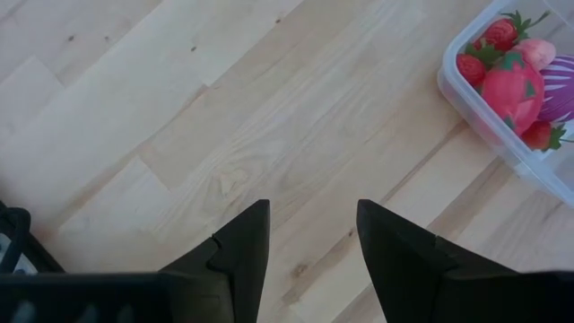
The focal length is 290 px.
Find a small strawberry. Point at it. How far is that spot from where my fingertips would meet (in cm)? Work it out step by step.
Where the fingertips would meet: pixel (316, 215), depth ≈ 11.0 cm
Small strawberry: pixel (541, 137), depth ≈ 24.8 cm
Forward = object depth − fingertip depth = 24.8 − 11.0 = 13.8 cm
Right of the fingertips ≈ 20.8 cm
Down from the fingertips ≈ -4.2 cm
Straight-line distance = √(forward² + right² + down²) = √(13.8² + 20.8² + (-4.2)²) = 25.3 cm
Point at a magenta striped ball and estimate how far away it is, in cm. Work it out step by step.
Pixel: (557, 111)
Edge pixels: (556, 57), (556, 121)
Apparent size = 121 − 57 = 64 px
Real size ≈ 5.1 cm
Distance = focal length × real size ÷ apparent size = 290 × 5.1 ÷ 64 = 23.1 cm
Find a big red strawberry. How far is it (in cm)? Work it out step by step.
Pixel: (511, 90)
Edge pixels: (493, 68), (538, 113)
Apparent size = √((538 − 493)² + (113 − 68)²) = 64 px
Real size ≈ 4.9 cm
Distance = focal length × real size ÷ apparent size = 290 × 4.9 ÷ 64 = 22.2 cm
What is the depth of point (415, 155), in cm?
26.9
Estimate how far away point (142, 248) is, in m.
0.26
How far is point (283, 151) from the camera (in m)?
0.27
